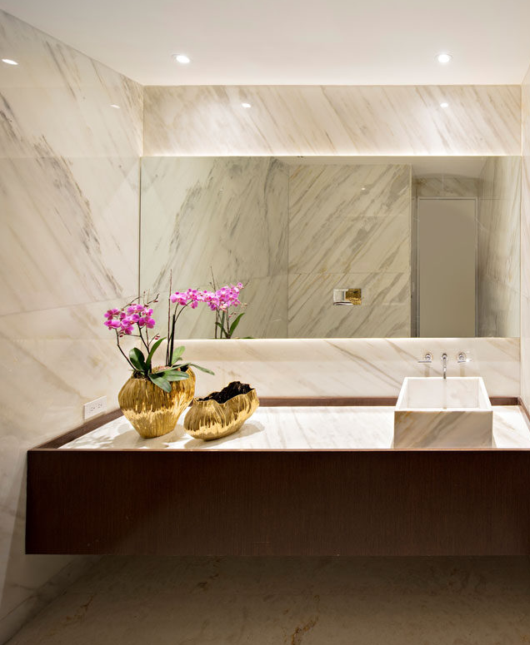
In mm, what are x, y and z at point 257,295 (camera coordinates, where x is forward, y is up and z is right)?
(2759, 141, -41)

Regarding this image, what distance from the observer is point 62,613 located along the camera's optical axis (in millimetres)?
2253

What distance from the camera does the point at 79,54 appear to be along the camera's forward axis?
2.28 metres

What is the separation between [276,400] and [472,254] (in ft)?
4.16

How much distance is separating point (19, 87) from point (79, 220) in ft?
1.87

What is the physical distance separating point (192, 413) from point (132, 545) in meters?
0.53

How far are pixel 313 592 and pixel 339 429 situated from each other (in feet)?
2.41

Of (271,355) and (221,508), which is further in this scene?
(271,355)

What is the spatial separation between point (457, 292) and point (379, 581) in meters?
1.43

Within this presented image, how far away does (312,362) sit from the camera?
2.76 m

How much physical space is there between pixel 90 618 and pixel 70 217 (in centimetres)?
166

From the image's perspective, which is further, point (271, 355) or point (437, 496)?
point (271, 355)

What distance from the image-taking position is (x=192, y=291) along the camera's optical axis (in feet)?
8.49

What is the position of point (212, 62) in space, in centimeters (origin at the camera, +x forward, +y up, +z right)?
(239, 120, -24)

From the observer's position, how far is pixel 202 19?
197 cm

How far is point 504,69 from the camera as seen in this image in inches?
93.9

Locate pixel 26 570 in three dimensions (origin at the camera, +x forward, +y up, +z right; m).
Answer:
(2.12, -0.96, -0.92)

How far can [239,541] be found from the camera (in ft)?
6.59

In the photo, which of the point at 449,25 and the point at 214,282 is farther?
the point at 214,282

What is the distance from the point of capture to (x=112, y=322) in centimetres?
225

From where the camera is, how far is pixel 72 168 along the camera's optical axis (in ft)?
7.37
